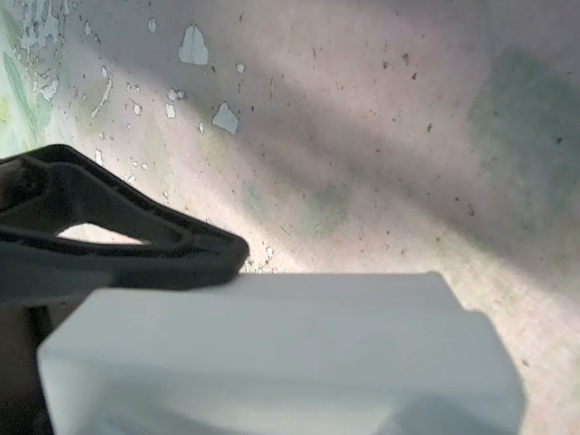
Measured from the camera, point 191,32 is 207 millimetres away.
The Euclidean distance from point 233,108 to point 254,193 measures 38 millimetres.
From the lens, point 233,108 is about 206 millimetres away.
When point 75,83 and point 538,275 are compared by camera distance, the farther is point 75,83.
